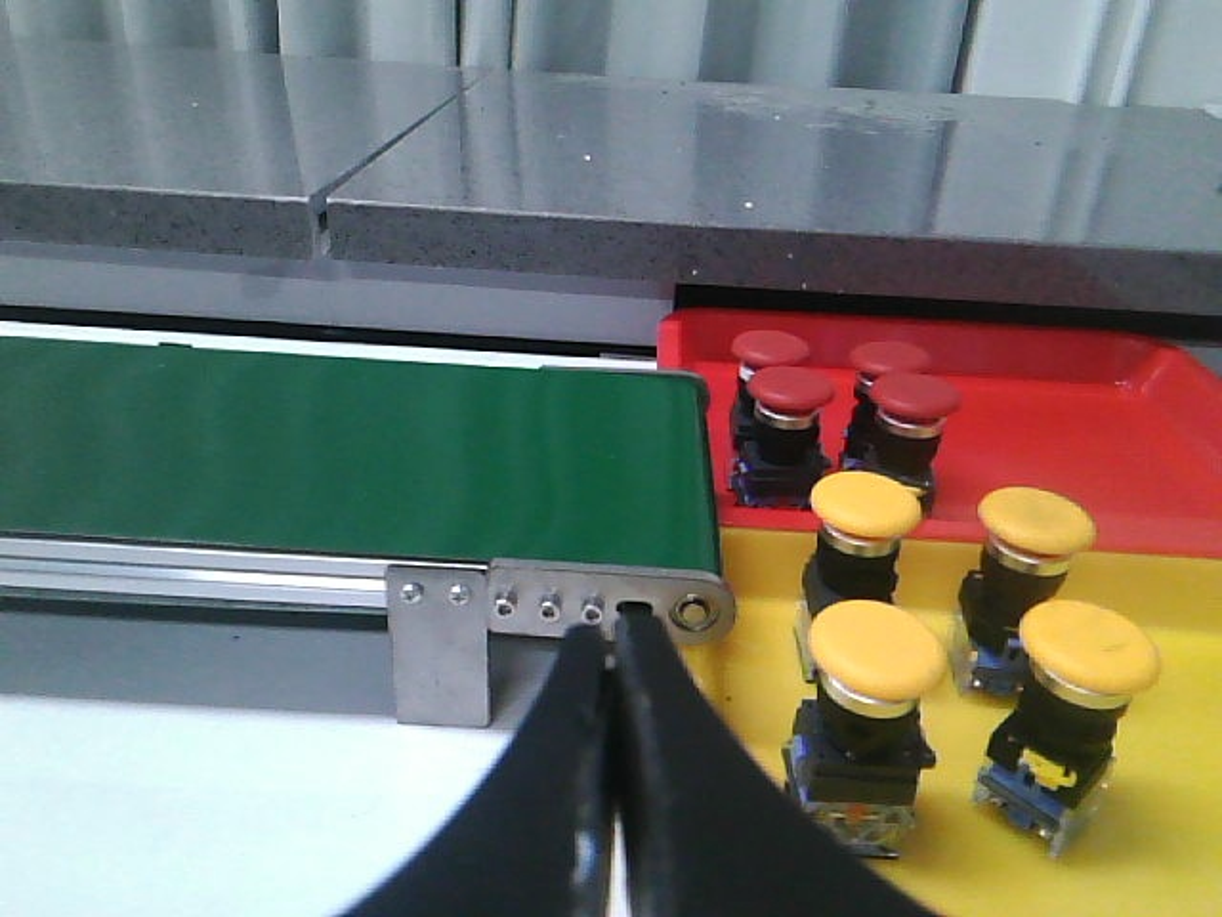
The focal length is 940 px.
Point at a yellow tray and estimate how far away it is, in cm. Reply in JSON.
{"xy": [1148, 858], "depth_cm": 29.8}
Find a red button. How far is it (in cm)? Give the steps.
Pixel: (787, 390)
Edges: (749, 391), (833, 391)
Apparent size = 833 − 749 = 84 px
Actual size ≈ 3.7 cm
Depth = focal length × actual size / apparent size = 940 × 3.7 / 84 = 41.4 cm
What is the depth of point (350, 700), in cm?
34.5
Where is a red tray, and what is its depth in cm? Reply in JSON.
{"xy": [1104, 419], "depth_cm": 56.4}
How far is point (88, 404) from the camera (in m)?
0.389
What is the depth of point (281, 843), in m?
0.293
